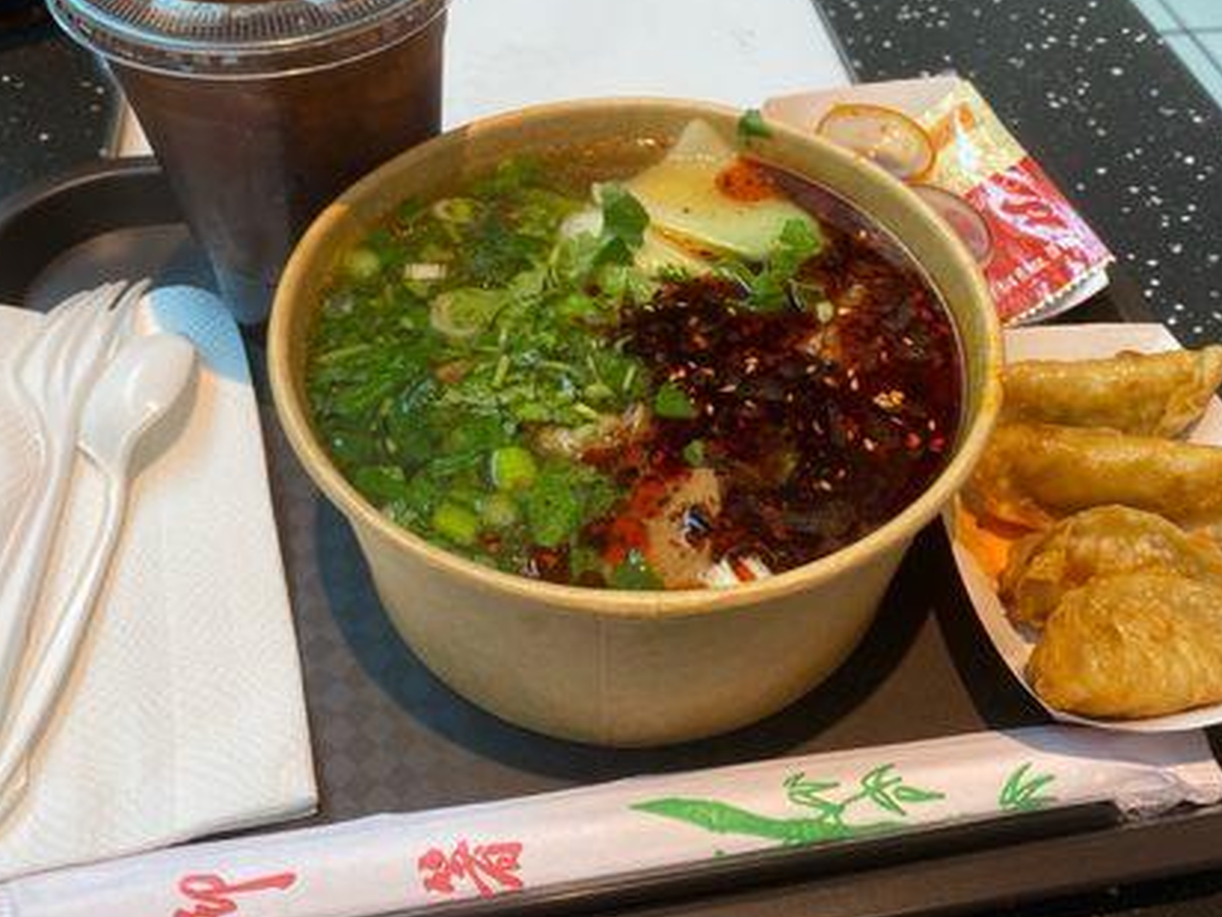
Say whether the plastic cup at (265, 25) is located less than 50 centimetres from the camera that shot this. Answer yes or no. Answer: Yes.
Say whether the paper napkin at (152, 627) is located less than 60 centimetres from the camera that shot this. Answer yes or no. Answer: Yes.
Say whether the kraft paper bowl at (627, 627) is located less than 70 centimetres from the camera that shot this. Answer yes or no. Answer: Yes.
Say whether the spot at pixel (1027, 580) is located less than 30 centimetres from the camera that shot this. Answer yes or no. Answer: No.
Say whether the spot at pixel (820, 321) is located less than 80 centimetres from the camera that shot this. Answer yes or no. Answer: Yes.
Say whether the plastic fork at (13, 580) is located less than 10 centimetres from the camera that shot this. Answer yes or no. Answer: No.
